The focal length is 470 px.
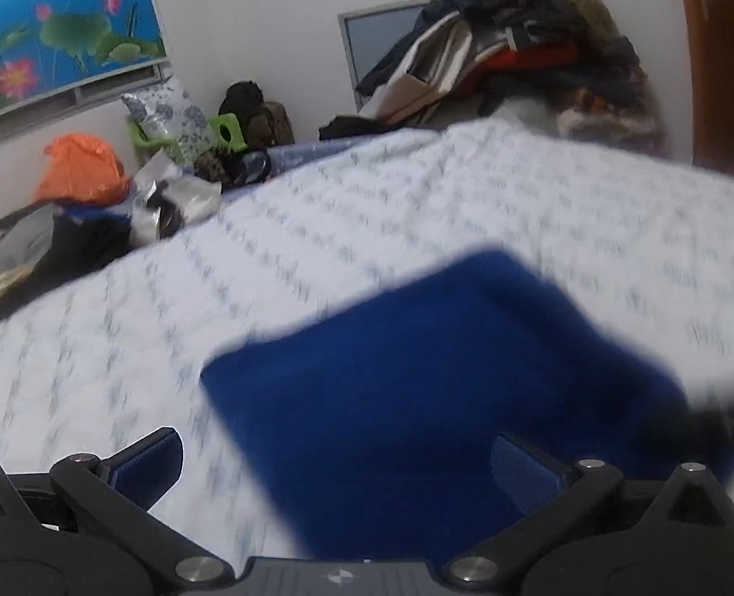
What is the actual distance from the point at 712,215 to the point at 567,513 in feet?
1.674

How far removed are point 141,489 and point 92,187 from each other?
4.756 feet

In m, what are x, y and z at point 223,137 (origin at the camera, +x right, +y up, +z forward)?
(-0.795, 0.916, 2.451)

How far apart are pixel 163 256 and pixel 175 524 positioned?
1.549ft

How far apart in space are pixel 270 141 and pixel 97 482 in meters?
2.733

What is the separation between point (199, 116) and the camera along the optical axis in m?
2.315

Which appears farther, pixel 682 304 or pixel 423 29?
pixel 423 29

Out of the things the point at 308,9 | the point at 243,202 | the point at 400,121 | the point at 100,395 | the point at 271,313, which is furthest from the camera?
the point at 308,9

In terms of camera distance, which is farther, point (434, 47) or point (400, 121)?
point (400, 121)

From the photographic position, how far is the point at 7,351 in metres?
0.463

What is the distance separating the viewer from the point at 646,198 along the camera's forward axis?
19.04 inches

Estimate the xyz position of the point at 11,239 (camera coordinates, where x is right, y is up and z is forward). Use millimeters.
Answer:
(-762, 140, 792)

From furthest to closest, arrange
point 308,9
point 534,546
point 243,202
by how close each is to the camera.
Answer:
point 308,9
point 243,202
point 534,546

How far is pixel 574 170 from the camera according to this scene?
0.604m

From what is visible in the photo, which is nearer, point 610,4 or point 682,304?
point 682,304

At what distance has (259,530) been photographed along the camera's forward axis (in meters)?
0.213

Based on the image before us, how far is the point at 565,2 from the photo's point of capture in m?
1.359

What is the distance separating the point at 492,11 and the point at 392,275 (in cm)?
154.0

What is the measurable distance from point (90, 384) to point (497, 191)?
51.2 cm

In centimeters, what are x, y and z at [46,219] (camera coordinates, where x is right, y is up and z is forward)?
(-71.6, 18.8, 86.4)

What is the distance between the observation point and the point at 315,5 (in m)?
2.233

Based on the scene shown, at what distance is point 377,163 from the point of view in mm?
793

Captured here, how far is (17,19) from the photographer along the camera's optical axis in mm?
1472
